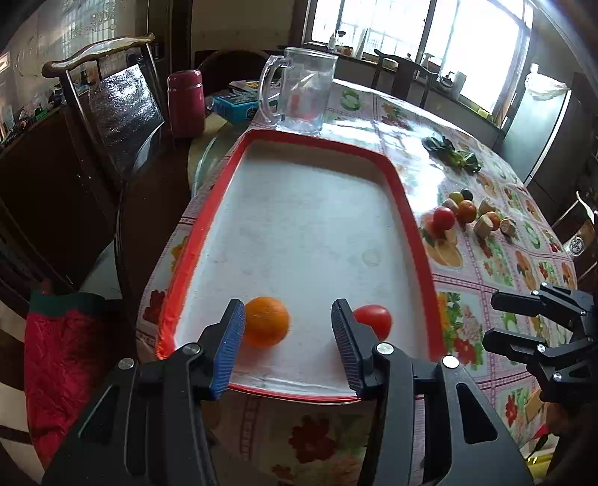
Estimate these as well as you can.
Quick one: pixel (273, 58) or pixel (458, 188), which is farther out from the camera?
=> pixel (458, 188)
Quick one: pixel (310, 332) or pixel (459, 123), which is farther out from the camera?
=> pixel (459, 123)
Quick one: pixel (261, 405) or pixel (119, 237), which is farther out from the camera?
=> pixel (119, 237)
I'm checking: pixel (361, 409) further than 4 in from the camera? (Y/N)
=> Y
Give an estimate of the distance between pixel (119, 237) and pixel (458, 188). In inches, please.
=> 22.1
